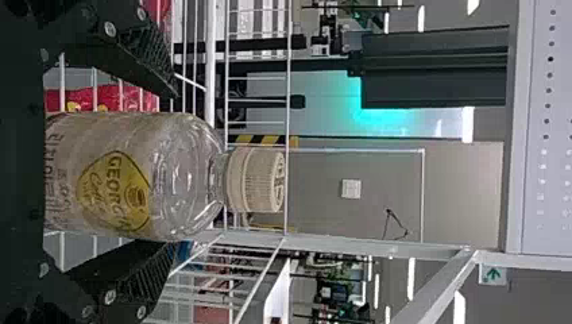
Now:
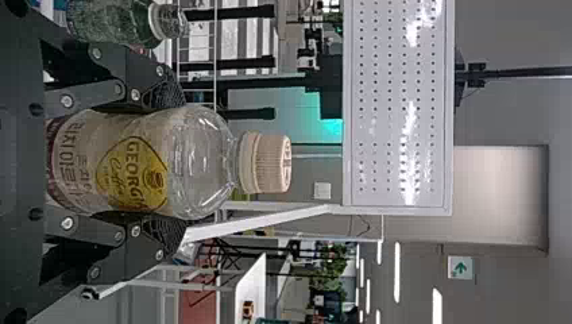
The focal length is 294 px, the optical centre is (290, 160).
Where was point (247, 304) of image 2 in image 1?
[275, 320]
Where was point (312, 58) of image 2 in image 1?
[325, 46]
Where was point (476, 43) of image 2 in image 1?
hidden
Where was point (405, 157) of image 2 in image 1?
out of view
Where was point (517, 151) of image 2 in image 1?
out of view
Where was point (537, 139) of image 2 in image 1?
out of view
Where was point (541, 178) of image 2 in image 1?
out of view
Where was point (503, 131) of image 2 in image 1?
hidden
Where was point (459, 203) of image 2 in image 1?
hidden
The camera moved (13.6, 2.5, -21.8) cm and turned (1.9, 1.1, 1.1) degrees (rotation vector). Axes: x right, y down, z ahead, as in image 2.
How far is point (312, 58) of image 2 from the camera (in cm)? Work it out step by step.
In image 1: (325, 46)
Lens distortion: small
With the camera's turn undone = (325, 46) rotated by (-1.9, -1.1, -1.1) degrees = (317, 57)
Parallax in x = 317 - 312 = 5 px, too small to triangulate
Depth: about 859.8 cm
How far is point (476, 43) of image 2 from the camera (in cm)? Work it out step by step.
In image 1: hidden, so can't triangulate
Depth: about 280.8 cm
